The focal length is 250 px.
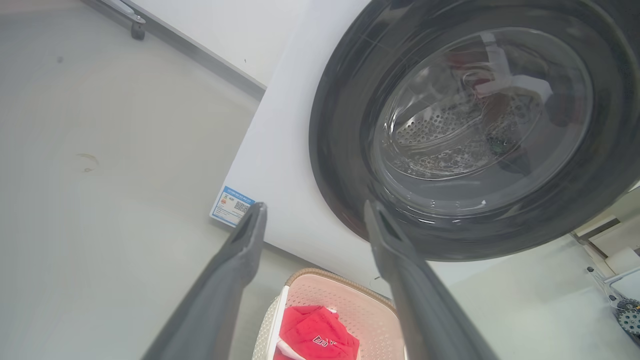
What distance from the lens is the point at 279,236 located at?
576 mm

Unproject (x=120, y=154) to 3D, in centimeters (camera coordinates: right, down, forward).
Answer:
(-48.8, -9.0, 58.0)

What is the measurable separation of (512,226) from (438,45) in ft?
1.055

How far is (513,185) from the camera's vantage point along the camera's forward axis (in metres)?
0.406

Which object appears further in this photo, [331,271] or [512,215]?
[331,271]

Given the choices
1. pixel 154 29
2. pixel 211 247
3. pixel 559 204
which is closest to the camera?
pixel 559 204

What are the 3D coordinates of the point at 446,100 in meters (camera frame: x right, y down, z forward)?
(0.192, -0.138, 0.366)

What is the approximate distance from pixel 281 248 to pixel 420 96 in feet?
1.468

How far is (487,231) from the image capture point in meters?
0.421

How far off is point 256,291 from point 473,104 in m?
0.544

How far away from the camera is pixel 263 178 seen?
0.466 m

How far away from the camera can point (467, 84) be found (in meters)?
0.347

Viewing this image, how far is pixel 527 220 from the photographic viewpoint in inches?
15.59

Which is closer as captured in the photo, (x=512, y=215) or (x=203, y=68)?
(x=512, y=215)

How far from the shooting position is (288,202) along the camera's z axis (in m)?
0.498

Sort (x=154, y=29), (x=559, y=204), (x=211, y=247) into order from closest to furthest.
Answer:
(x=559, y=204) → (x=211, y=247) → (x=154, y=29)

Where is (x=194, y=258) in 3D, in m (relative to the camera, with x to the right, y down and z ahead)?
(-0.271, 0.143, 0.520)

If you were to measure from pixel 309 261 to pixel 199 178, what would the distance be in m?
0.374

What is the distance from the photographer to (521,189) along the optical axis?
40.2 centimetres

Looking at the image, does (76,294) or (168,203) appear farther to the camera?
(168,203)

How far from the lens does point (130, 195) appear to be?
533 mm

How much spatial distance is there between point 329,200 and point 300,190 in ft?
0.222

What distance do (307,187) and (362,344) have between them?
1.278ft
